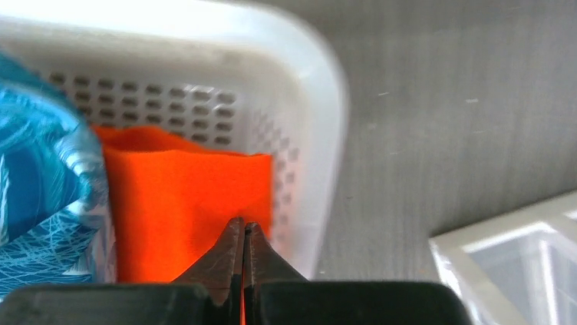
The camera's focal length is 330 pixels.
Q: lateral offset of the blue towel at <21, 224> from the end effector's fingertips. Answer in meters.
Left by 0.089 meters.
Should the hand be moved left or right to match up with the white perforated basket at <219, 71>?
Left.
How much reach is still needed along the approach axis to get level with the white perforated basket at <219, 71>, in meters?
0.113 meters.
